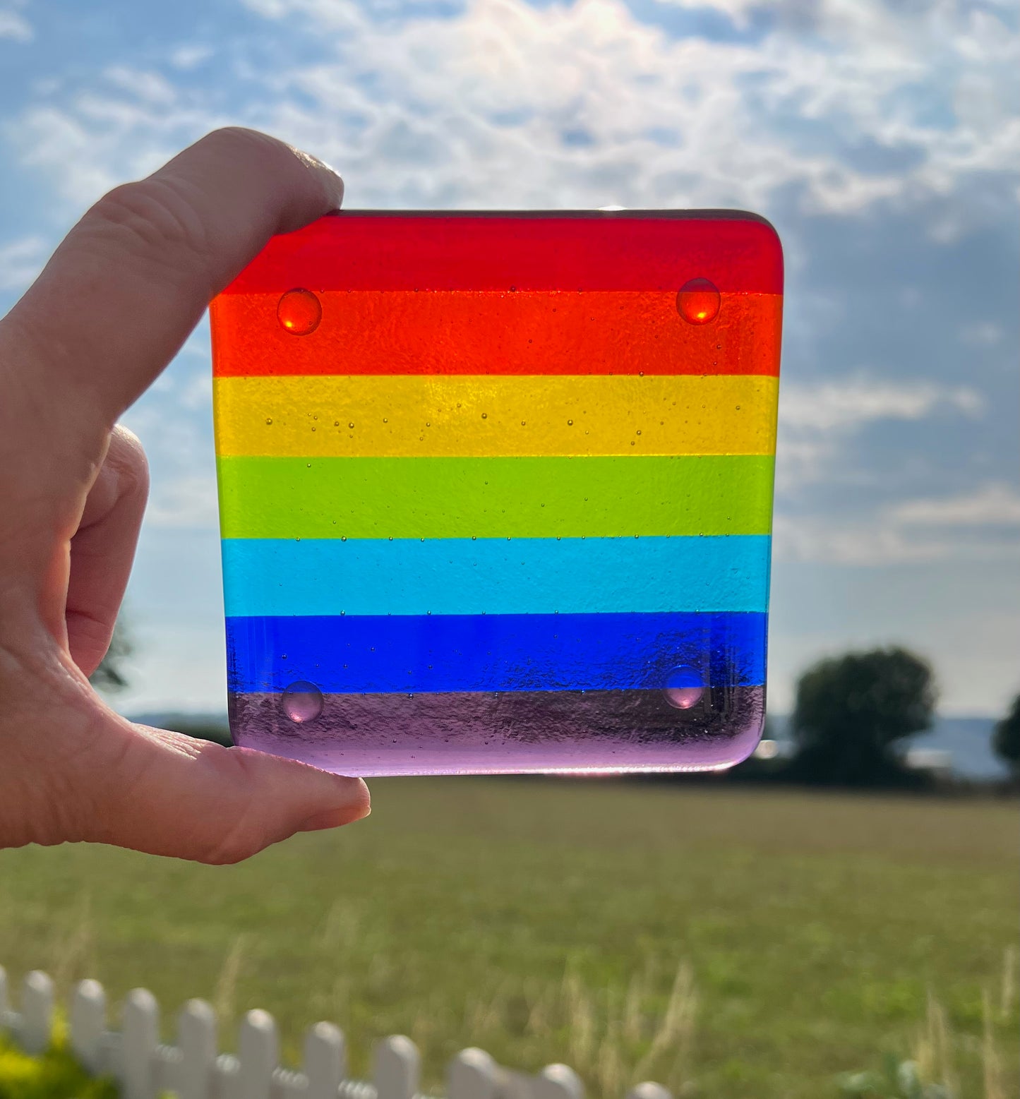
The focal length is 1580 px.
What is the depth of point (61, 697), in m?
0.260
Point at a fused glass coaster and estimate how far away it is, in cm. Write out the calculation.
Pixel: (498, 488)
Opposite edges: (305, 756), (714, 211)
Size in pixels = √((714 − 305)² + (756 − 211)²) = 681 px
Actual size ≈ 12.0 cm
Distance = focal length × actual size ÷ size in pixels = 1580 × 12.0 ÷ 681 = 27.8 cm
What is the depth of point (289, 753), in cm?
27.8
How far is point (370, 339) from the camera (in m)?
0.275
